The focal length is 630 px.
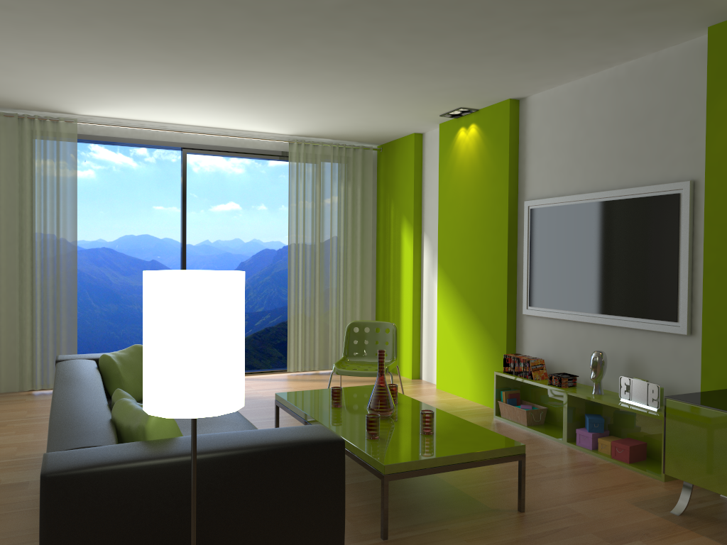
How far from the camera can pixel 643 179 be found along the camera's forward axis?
4.14 metres

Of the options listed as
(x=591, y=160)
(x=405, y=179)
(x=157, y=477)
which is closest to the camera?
(x=157, y=477)

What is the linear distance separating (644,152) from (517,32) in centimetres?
120

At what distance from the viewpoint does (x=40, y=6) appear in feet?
11.2

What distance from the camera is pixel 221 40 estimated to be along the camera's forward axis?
3917mm

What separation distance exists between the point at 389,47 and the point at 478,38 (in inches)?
22.4

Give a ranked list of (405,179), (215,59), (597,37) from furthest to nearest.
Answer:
(405,179), (215,59), (597,37)

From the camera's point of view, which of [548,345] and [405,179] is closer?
[548,345]

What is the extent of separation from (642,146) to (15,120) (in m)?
5.31

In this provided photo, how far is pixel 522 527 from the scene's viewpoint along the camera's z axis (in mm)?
3025

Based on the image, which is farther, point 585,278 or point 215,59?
point 585,278

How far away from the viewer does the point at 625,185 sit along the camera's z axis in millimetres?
4283

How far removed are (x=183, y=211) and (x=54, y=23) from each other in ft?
10.0

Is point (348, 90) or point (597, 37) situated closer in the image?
point (597, 37)

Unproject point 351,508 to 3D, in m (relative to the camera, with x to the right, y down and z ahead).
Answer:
(-0.06, 1.21, 3.24)

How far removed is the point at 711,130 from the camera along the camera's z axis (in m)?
3.60

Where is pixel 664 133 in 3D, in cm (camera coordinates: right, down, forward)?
(191, -89, 400)

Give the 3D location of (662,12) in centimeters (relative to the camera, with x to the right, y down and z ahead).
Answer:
(162, -141, 341)

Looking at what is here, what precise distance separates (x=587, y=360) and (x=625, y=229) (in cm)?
101

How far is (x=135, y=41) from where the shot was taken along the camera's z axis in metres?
3.95

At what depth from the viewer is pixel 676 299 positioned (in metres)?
3.88

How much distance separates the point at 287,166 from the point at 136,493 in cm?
1136

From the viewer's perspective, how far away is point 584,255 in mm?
4576
